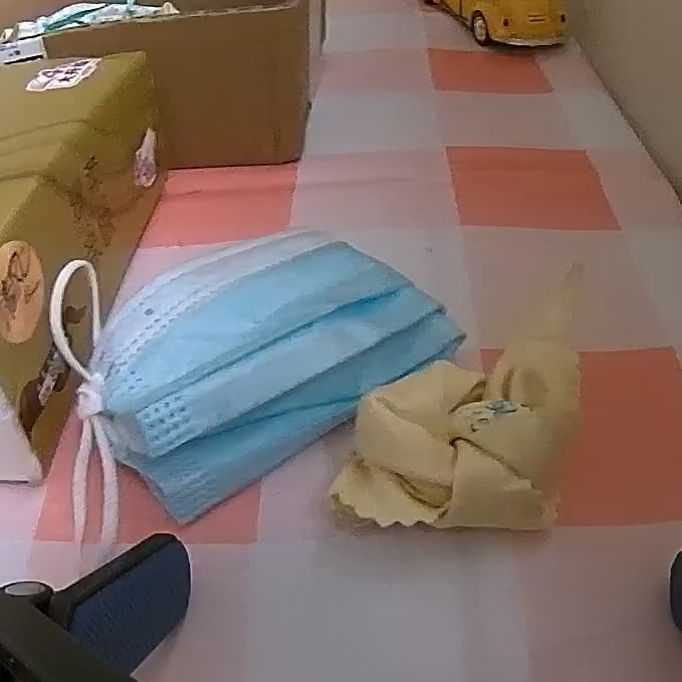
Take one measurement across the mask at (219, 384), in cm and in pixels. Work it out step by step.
Actual span ≈ 9.2 cm
Edges: (77, 404), (450, 352)
Span in pixels = √((450 − 77)² + (404 − 352)²) = 377 px
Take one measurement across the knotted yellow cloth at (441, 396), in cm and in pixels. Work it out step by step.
Actual span ≈ 4.4 cm
Edges: (366, 395), (579, 398)
Span in pixels = √((579 − 366)² + (398 − 395)²) = 213 px
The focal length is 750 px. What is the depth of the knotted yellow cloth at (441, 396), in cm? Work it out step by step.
Depth = focal length × actual span / span in pixels = 750 × 4.4 / 213 = 15.5 cm
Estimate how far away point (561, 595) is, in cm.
15.1
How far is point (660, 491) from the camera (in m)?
0.171
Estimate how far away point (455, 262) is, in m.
0.229
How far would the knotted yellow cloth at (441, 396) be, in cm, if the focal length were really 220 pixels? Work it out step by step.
Depth = focal length × actual span / span in pixels = 220 × 4.4 / 213 = 4.5 cm
